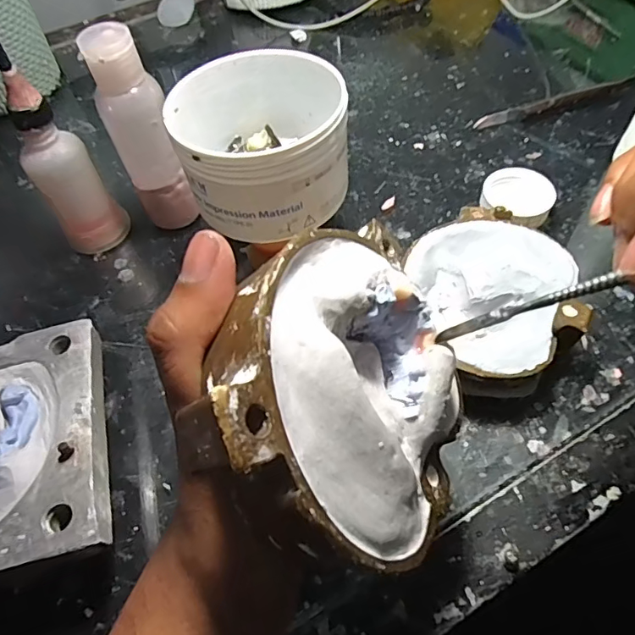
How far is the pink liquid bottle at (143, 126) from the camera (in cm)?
30.0
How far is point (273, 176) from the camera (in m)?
0.245
